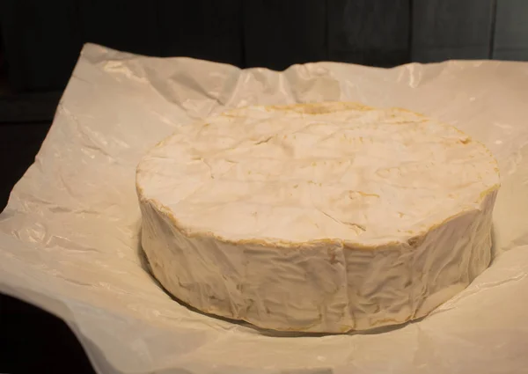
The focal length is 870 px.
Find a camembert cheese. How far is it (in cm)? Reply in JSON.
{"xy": [319, 214], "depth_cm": 26.2}
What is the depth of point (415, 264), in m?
0.249
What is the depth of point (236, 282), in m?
0.254
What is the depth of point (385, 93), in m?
0.380
